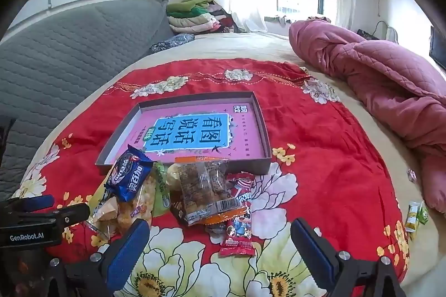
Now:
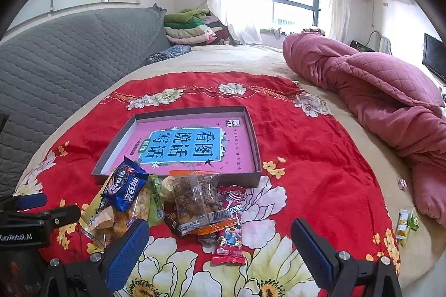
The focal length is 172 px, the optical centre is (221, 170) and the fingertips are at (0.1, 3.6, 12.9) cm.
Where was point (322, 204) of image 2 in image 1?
[334, 193]
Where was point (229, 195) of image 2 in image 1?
[238, 182]
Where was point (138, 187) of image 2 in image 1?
[142, 175]
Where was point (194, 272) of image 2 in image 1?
[201, 264]
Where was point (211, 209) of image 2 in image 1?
[220, 197]
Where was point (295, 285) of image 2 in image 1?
[306, 278]
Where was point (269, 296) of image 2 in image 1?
[279, 290]
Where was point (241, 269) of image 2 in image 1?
[251, 261]
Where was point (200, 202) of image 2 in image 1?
[208, 190]
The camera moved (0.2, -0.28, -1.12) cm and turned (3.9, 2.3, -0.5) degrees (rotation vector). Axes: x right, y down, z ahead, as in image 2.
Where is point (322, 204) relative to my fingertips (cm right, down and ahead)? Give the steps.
Same point in image 1: (334, 193)
Lens distortion: too large to triangulate
Estimated depth: about 23.1 cm
Right of the camera: about 15.8 cm
Down from the camera: about 5.4 cm
From the fingertips = (right, down, depth) - fingertips = (15.8, 5.4, 23.1) - (0.1, 3.6, 12.9) = (15.7, 1.8, 10.2) cm
Between the fingers? no
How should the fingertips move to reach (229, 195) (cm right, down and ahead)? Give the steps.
Same point in image 1: (238, 182)
Lens distortion: small
Corrected for the turn = (238, 182) rotated by (-3.9, -2.3, 0.5) degrees = (231, 194)
Shift in x = 231 - 229 = 2 px, too small to triangulate
Estimated depth: about 23.0 cm
Right of the camera = (x - centre x) * depth / focal length = (229 - 221) * 23.0 / 172 = 1.1 cm
Down from the camera = (y - centre y) * depth / focal length = (195 - 170) * 23.0 / 172 = 3.3 cm
From the fingertips = (right, down, depth) - fingertips = (1.1, 3.3, 23.0) - (0.1, 3.6, 12.9) = (1.0, -0.3, 10.1) cm
Between the fingers? no
